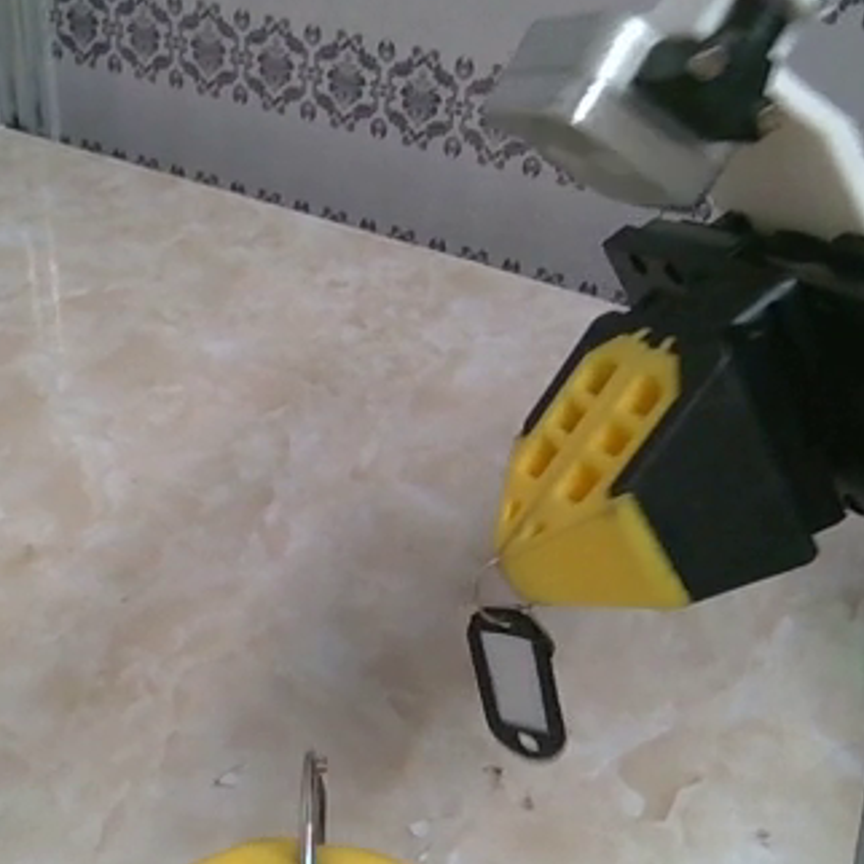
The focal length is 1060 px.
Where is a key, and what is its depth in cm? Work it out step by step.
Pixel: (516, 682)
Opposite edges: (478, 691), (554, 675)
Apparent size = sqrt((554 - 478)^2 + (691 - 675)^2) = 78 px
Physical size ≈ 2.0 cm
Distance = focal length * physical size / apparent size = 1060 * 2.0 / 78 = 27.2 cm
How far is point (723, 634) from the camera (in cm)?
46.4
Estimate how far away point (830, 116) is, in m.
0.206
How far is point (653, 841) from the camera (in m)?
0.384
